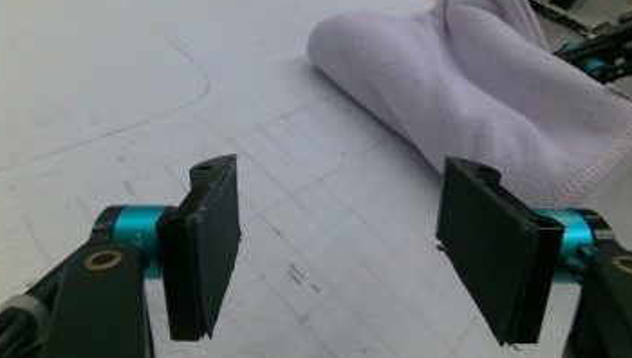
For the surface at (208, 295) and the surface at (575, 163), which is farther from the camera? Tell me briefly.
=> The surface at (575, 163), I'd say.
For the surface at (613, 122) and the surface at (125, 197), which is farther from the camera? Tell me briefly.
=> The surface at (613, 122), I'd say.
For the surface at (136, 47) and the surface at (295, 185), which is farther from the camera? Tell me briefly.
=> The surface at (136, 47), I'd say.
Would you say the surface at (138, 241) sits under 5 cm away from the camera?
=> No
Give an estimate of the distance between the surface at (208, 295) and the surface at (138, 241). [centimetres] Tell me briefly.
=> 1.7 cm
